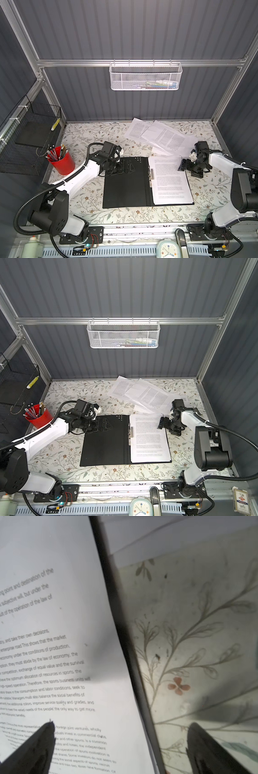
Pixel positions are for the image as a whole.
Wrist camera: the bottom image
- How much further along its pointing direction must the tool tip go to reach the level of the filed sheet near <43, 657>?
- 4.8 cm.
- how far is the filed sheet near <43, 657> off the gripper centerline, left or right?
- 6.3 cm left.
